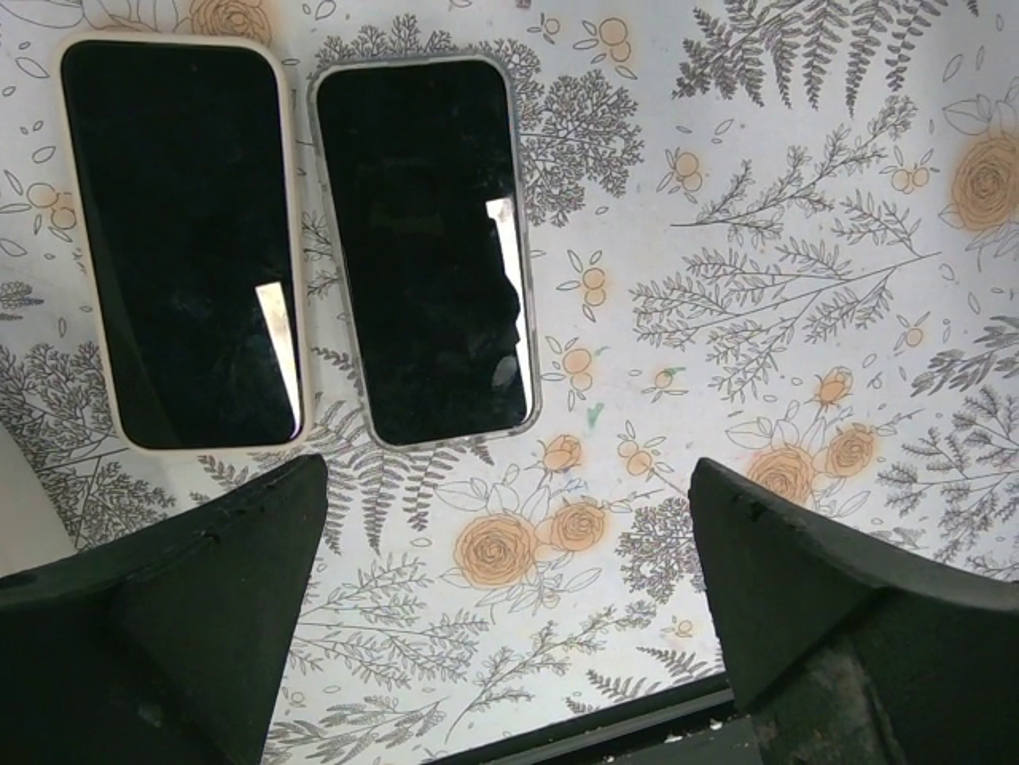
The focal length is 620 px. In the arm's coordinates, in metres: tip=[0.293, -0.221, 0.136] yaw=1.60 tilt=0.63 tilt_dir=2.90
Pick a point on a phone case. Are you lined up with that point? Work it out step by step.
Phone case: pixel (72, 40)
Spot straight below the gripper: (453, 365)
Gap right in the image ≈ -0.125 m
Gap up in the image ≈ 0.114 m
Image right, in the arm's axes = (cos(yaw), sin(yaw)) = (cos(1.60), sin(1.60)) = (-0.029, 1.000)
Image up, in the arm's axes = (-sin(yaw), cos(yaw)) = (-1.000, -0.029)
Move = gap right × image right + gap up × image up = -0.125 × (-0.029, 1.000) + 0.114 × (-1.000, -0.029) = (-0.110, -0.128) m
Target = tip + move = (0.293, -0.221) + (-0.110, -0.128) = (0.183, -0.349) m
Length of the move = √((-0.110)² + (-0.128)²) = 0.169 m
Lined up (within 0.02 m)? 0.169 ≥ 0.02, so no
